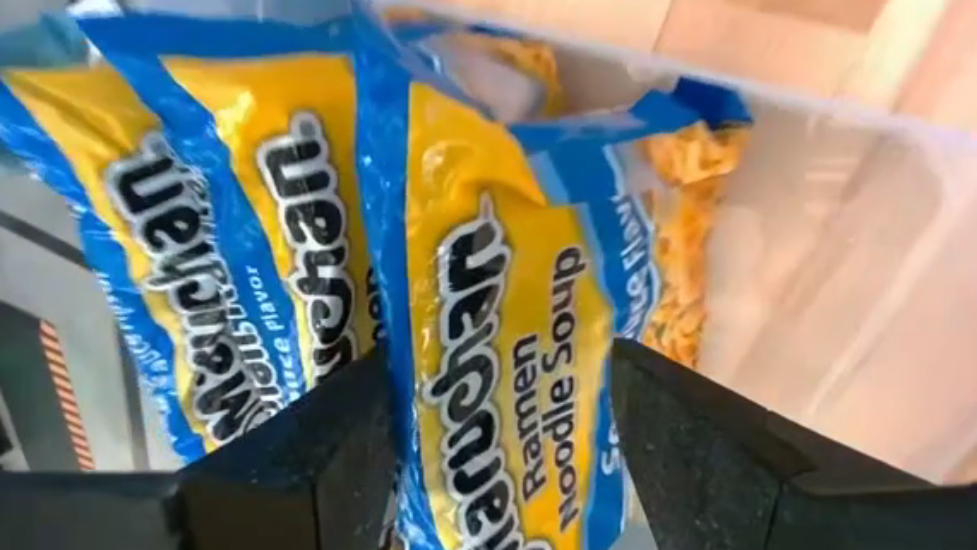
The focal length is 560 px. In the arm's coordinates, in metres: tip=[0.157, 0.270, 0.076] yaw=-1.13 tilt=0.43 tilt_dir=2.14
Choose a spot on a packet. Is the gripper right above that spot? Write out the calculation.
Packet: at (520, 245)
Where the gripper would land: (505, 359)
Error right in the picture ≈ 0.004 m
Error up in the picture ≈ 0.027 m
Picture right, in the arm's axes = (cos(yaw), sin(yaw)) = (cos(-1.13), sin(-1.13)) = (0.427, -0.904)
Picture up, in the arm's axes = (-sin(yaw), cos(yaw)) = (0.904, 0.427)
Move = error right · picture right + error up · picture up = 0.004 · (0.427, -0.904) + 0.027 · (0.904, 0.427) = (0.026, 0.008) m
New position = tip + move = (0.157, 0.270) + (0.026, 0.008) = (0.183, 0.278) m
Length of the move = √(0.026² + 0.008²) = 0.027 m
Lined up (within 0.02 m)? 0.027 ≥ 0.02, so no
